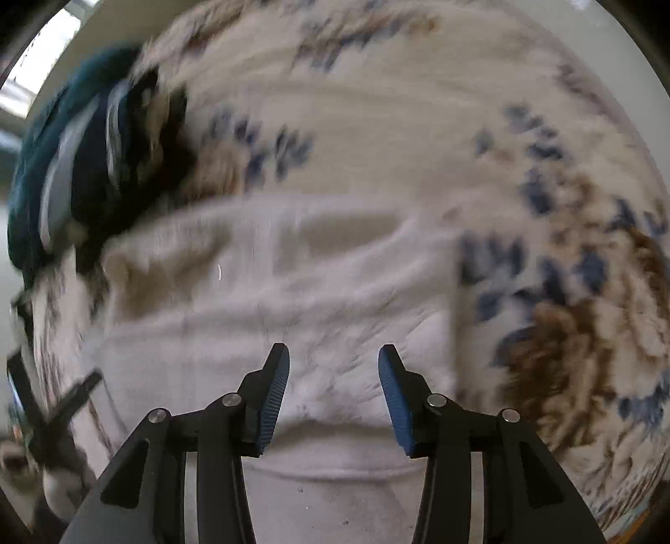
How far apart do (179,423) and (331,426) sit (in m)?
0.098

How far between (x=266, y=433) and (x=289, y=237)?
12.8 cm

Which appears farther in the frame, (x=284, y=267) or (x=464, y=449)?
(x=284, y=267)

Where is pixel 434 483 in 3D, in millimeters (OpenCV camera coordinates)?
(22, 48, 47)

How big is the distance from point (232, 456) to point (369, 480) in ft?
0.394

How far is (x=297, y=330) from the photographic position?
15.7 cm

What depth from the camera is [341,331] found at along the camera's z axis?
0.152m

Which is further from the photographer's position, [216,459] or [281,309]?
[281,309]

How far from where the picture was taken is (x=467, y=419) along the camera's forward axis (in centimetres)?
6.7

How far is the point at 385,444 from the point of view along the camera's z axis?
0.135 meters

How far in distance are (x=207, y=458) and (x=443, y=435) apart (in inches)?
2.65

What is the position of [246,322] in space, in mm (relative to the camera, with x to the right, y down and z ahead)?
(-66, 21, 162)

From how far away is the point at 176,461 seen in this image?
2.12 inches

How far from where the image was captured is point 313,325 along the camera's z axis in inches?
6.13

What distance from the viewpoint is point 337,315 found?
15.4 cm

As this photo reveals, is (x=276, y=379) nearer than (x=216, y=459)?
No

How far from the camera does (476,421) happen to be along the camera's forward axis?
7.0 centimetres

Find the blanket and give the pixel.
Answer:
(419, 126)
